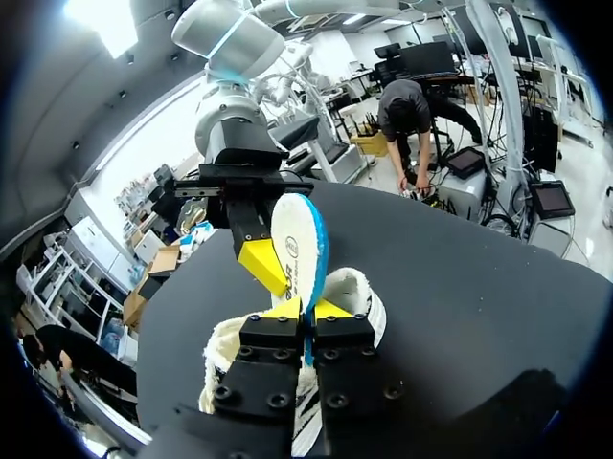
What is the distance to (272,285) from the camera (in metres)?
0.129

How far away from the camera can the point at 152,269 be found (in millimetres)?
1019

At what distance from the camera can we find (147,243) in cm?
278.3

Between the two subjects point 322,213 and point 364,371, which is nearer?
point 364,371

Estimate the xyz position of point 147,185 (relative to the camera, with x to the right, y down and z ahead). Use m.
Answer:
(-3.514, -0.845, 3.350)

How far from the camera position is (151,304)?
1.484 feet

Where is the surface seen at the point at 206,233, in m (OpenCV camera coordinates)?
(-0.622, 0.057, 1.124)

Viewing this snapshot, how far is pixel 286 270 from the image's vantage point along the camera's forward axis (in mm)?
122

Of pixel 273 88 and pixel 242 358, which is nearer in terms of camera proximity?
pixel 242 358

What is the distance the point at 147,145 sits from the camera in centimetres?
306.3

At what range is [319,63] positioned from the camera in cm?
409.6

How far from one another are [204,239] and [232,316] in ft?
3.239

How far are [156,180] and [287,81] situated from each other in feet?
11.978

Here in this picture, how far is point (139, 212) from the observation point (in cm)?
337.1

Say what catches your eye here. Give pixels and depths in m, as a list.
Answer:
- insole (300, 245): 0.103 m

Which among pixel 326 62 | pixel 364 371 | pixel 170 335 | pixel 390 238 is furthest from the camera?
pixel 326 62

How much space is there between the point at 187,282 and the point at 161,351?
0.192 meters
